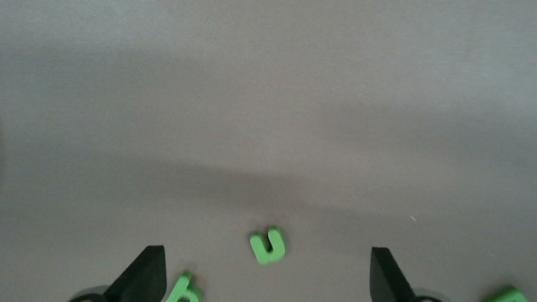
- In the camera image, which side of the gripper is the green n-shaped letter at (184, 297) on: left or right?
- Left
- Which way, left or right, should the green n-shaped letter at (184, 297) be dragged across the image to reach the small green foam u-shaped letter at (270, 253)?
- Right
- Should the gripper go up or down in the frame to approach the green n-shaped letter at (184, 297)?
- Down
